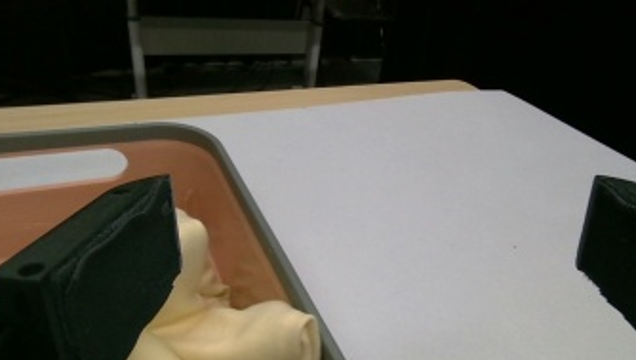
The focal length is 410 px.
lens-to-pixel x=159, y=189 distance: 8 cm
farthest of pixel x=379, y=162 and pixel x=294, y=296: pixel x=379, y=162
pixel x=501, y=317 distance to camera: 29 cm
pixel x=385, y=311 depth estimate: 29 cm
pixel x=151, y=40 distance from lens: 164 cm
